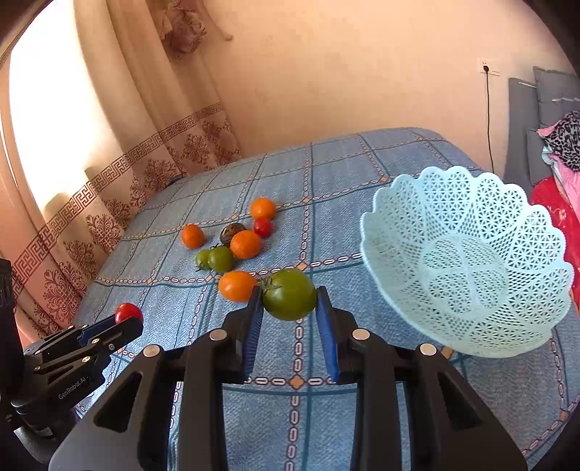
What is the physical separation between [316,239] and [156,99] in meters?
0.81

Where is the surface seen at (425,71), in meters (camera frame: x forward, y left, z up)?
(0.718, -0.693, 0.834)

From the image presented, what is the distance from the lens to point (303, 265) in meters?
0.26

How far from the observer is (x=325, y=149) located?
481 mm

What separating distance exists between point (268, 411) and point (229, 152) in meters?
1.23

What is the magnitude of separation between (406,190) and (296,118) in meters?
1.01

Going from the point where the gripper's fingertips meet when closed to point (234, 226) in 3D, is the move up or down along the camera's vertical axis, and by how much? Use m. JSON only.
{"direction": "up", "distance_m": 0.052}

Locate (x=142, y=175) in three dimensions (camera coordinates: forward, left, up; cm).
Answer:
(64.9, 51.5, 22.1)

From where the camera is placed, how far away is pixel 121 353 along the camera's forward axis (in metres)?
0.21

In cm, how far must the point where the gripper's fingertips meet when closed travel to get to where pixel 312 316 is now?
8.7

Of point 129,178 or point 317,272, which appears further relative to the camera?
point 129,178

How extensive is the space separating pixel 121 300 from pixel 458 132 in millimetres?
1545

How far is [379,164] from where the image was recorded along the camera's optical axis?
345mm

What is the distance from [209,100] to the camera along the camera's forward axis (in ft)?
3.14

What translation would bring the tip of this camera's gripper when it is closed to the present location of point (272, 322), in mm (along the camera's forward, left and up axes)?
(83, 16, -48)

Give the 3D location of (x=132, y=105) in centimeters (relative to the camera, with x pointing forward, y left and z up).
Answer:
(49.7, 50.6, 42.9)

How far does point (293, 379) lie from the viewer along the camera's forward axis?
0.16m

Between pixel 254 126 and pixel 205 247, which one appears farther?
pixel 254 126

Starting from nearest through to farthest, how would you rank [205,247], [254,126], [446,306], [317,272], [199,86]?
[446,306] < [317,272] < [205,247] < [199,86] < [254,126]

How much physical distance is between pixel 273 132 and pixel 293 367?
3.849ft

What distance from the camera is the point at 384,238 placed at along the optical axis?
19.6 centimetres

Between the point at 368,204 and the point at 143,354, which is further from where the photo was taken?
the point at 368,204

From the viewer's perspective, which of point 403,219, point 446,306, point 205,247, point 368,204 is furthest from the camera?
point 205,247

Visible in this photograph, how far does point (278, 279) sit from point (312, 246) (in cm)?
15.8

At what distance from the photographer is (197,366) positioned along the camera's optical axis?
0.204ft

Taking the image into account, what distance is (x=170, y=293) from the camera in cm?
28.0

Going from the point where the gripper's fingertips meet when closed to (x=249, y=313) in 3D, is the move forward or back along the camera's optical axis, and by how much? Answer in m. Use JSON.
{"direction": "back", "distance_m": 0.032}
